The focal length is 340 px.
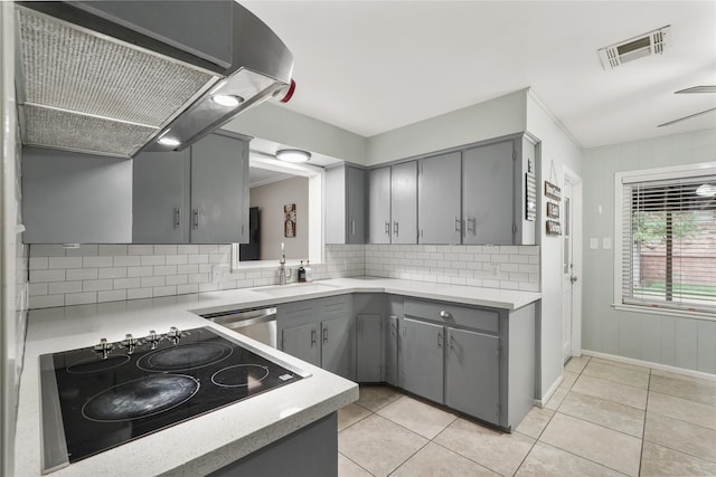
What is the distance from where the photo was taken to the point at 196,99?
3.14 ft

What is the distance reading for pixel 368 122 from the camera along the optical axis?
339cm

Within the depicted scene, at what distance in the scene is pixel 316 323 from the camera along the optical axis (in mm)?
2795

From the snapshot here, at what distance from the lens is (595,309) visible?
404cm

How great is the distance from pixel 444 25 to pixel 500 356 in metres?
2.19

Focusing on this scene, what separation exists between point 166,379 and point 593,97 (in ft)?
11.2

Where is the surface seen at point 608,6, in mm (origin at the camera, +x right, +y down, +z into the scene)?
(1281, -1192, 1721)

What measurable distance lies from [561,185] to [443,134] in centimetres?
133

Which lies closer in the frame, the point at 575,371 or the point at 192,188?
the point at 192,188

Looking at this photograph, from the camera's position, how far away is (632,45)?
203 centimetres

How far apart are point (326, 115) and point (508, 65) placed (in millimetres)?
1632

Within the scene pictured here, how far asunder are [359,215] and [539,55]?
2.20 m

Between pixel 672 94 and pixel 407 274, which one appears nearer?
pixel 672 94

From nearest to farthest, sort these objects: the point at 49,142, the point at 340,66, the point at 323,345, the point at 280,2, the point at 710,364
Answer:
the point at 49,142
the point at 280,2
the point at 340,66
the point at 323,345
the point at 710,364

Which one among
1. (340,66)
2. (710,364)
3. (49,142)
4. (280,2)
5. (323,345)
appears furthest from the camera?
(710,364)

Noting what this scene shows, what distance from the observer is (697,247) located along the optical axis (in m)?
3.43

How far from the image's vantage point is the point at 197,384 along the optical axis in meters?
1.03

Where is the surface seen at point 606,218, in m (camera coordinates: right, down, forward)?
(2.93, -0.24, 3.96)

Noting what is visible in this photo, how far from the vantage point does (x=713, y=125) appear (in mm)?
3279

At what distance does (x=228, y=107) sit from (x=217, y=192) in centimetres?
160

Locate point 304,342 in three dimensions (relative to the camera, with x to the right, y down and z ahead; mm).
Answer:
(-427, 835, 2697)

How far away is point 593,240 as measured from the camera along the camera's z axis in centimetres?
404

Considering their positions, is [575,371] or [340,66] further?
[575,371]
